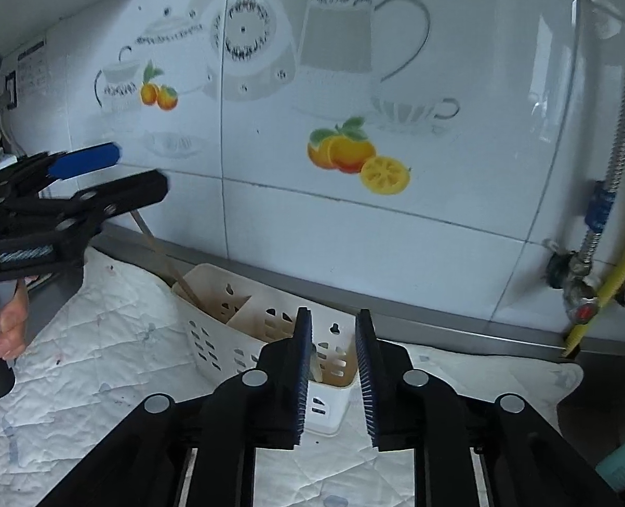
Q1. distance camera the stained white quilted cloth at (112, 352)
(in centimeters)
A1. 37.6 cm

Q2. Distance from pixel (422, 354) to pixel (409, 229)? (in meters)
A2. 0.144 m

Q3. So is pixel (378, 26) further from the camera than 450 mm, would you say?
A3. no

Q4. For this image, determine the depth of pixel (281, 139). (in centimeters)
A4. 29.7 cm

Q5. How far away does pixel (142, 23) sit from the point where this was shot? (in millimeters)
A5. 265 mm

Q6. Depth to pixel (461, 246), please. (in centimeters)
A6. 29.4 cm

